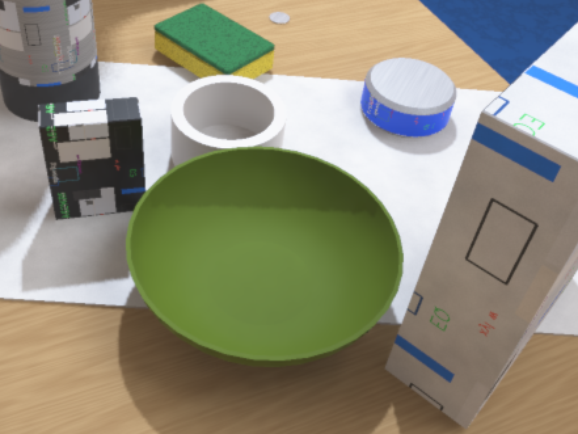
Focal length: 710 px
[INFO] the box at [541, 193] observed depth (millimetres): 324
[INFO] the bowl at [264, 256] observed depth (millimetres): 532
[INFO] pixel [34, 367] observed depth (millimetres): 457
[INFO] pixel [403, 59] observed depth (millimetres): 675
